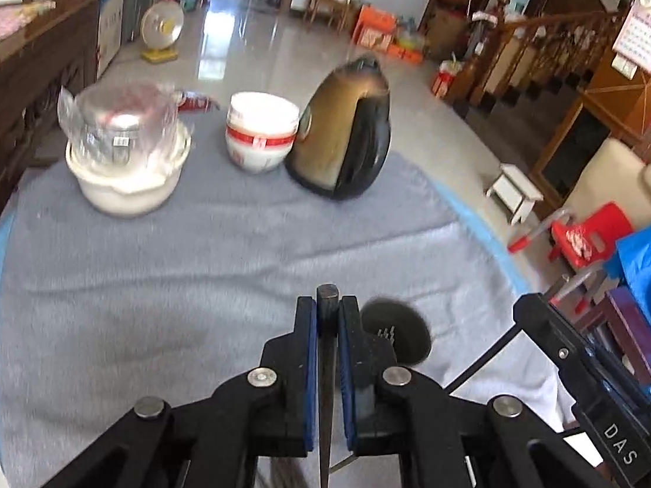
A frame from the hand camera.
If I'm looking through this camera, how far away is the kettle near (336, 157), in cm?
56.6
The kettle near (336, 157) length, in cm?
24.1
